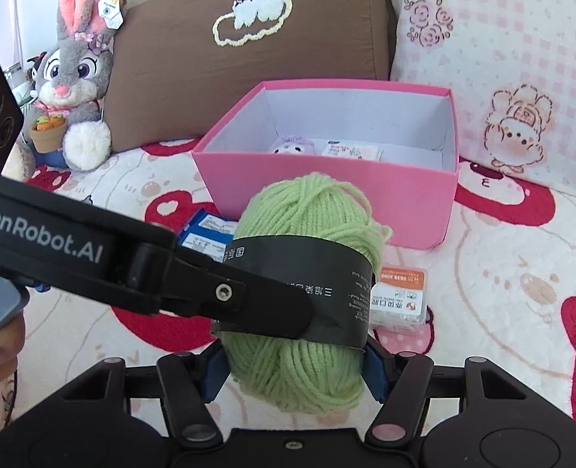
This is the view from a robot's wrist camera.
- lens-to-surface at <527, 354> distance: 8.7 in.
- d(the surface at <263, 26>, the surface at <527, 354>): 21.3 in.
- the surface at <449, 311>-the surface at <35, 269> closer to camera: The surface at <35, 269>.
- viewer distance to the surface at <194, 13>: 18.7 in.
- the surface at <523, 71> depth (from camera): 11.7 in.
